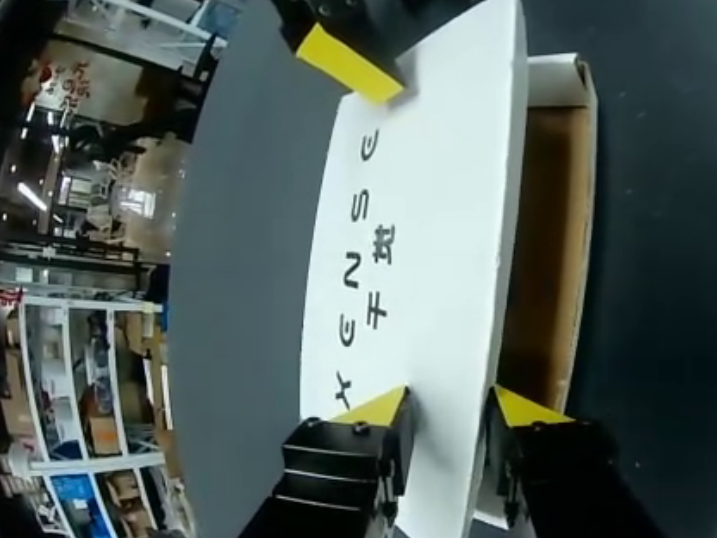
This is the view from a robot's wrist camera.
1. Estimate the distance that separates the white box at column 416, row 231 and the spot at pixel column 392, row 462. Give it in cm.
about 7.4 centimeters
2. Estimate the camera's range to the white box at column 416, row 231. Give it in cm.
about 12.2 centimeters
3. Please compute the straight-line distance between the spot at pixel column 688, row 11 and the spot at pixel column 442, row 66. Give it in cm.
about 15.4 centimeters
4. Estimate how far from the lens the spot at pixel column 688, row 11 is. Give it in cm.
about 9.4 centimeters
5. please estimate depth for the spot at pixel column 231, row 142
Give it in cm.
about 43.7 centimeters
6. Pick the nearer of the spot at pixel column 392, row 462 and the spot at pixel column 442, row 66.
the spot at pixel column 392, row 462
